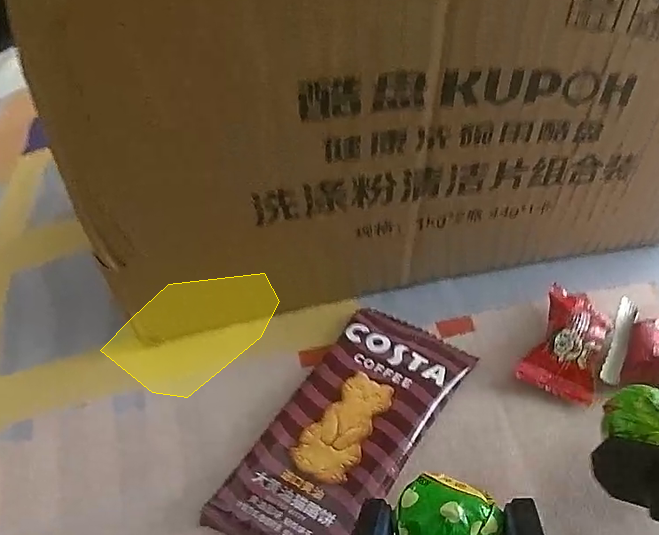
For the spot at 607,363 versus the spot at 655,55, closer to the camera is the spot at 655,55.
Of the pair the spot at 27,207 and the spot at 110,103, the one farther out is the spot at 27,207.
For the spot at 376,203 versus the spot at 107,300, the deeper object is the spot at 107,300.
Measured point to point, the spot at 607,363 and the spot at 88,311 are 20.0 centimeters apart.
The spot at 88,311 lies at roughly 21.1 centimeters from the camera.
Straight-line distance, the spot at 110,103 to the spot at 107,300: 11.1 centimeters.
